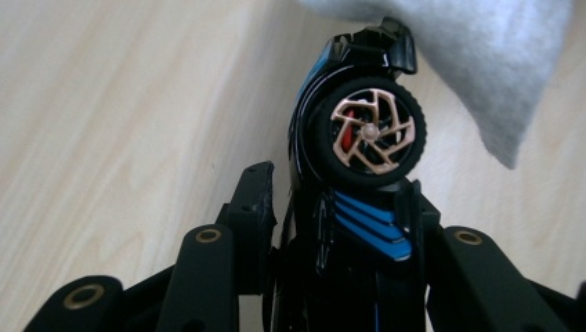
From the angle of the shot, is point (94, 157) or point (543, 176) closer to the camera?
point (543, 176)

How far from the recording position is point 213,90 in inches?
6.16

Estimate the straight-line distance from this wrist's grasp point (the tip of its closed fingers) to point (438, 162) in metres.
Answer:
0.062

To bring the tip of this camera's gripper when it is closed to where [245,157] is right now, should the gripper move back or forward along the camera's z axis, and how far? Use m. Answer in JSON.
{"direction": "forward", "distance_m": 0.033}

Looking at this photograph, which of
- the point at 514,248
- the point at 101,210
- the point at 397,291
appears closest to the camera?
the point at 397,291

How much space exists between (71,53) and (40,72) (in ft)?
0.066

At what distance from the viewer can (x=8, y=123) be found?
165 millimetres

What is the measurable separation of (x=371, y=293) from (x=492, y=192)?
0.096 meters

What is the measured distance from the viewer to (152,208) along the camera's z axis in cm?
14.5

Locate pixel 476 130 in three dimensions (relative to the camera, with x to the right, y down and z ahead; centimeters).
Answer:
(8.4, -1.6, 13.8)

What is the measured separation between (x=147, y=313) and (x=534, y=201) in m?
0.150

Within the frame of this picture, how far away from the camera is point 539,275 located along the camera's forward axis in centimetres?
12.1

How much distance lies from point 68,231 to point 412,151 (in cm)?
16.3

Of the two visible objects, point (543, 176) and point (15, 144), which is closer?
point (543, 176)

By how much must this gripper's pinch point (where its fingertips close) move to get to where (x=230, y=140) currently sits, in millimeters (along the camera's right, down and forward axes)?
(-41, -20, 36)

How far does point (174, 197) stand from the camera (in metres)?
0.146

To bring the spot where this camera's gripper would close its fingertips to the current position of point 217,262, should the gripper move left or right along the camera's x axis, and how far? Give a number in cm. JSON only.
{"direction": "left", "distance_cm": 2.5}

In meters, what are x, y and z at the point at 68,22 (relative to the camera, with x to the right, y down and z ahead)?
(-0.134, -0.085, 0.177)

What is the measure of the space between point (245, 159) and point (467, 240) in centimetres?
10.2

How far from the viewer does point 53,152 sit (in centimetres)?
15.8

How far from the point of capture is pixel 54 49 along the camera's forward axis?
0.174m

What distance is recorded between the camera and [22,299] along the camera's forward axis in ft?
0.465

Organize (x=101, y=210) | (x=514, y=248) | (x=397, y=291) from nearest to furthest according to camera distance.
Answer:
(x=397, y=291) < (x=514, y=248) < (x=101, y=210)

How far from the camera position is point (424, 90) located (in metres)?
0.145

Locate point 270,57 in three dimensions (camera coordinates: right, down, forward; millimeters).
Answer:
(-12, -57, 157)

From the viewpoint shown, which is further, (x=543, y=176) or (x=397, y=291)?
(x=543, y=176)

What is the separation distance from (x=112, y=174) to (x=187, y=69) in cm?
6.7
